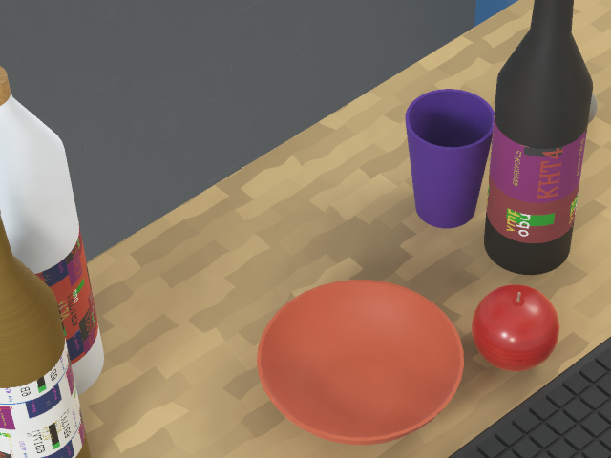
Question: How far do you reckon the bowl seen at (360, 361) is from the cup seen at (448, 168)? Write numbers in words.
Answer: Eighteen centimetres

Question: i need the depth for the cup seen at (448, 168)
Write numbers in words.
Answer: One hundred thirty-one centimetres

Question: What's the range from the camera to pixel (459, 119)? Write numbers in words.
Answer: One hundred thirty-six centimetres

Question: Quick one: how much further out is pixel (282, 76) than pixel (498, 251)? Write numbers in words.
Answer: One hundred fifty centimetres

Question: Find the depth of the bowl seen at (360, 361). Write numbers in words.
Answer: One hundred twenty-seven centimetres

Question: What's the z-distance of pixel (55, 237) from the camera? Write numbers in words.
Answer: One hundred thirteen centimetres

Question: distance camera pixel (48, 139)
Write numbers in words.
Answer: One hundred ten centimetres

